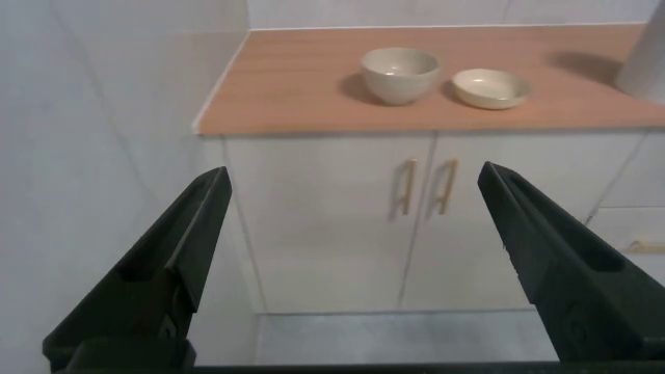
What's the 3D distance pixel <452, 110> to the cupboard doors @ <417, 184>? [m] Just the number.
0.155
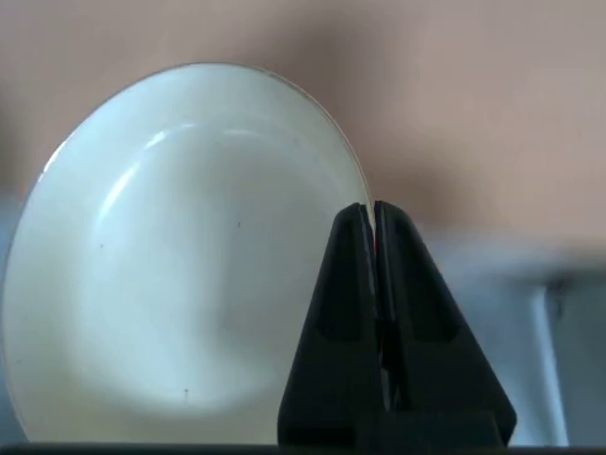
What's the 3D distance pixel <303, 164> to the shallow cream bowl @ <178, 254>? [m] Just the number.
0.066
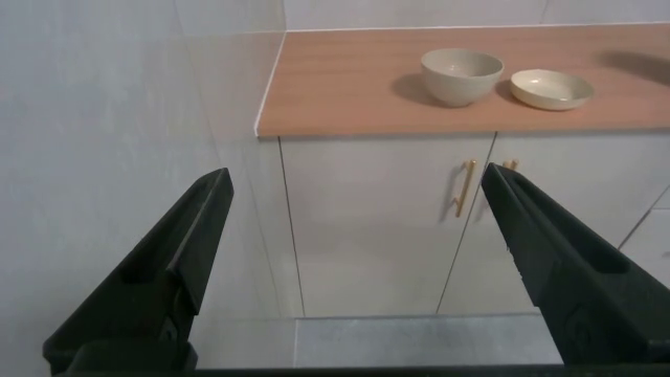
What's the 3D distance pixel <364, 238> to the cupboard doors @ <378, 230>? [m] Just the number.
0.037
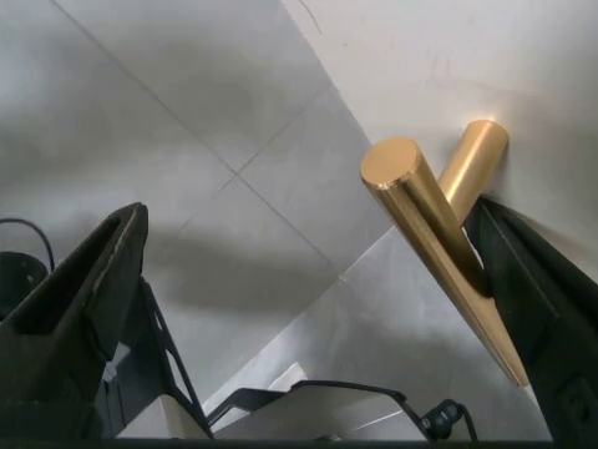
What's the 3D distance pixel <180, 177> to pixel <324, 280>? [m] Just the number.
0.426
